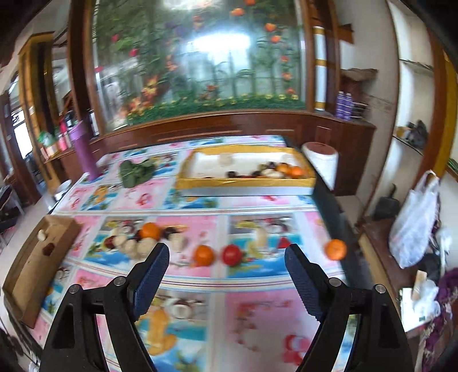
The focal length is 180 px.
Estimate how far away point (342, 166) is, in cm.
122.7
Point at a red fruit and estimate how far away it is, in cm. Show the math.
Location: (232, 254)
Edges: (222, 251), (242, 259)
Size in the image = sqrt((242 - 222)^2 + (259 - 251)^2) = 22 px
Actual size ≈ 3.0 cm
Depth = focal length * actual size / size in the image = 180 * 3.0 / 22 = 24.5 cm
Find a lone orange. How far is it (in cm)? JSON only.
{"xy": [335, 249], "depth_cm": 21.5}
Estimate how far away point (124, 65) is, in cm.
93.4
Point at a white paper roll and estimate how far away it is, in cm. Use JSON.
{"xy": [321, 160], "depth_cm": 100.4}
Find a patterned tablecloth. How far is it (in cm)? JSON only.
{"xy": [252, 314], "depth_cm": 18.3}
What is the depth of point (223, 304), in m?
0.197
